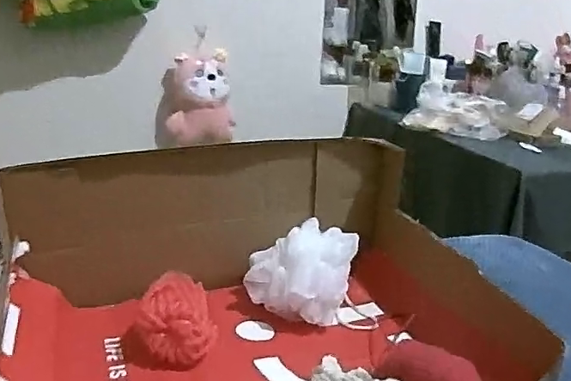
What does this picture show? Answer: An open cardboard box with a red bottom holds a ball of red yarn, a white bath puff and other items, with a plush toy on the wall and a cluttered table behind.
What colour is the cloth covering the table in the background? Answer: Dark grey
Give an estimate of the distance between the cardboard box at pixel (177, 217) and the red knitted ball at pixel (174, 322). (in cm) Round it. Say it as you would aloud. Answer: twelve centimetres
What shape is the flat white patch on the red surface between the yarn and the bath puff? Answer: Oval
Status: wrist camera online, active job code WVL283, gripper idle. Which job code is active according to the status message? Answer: WVL283
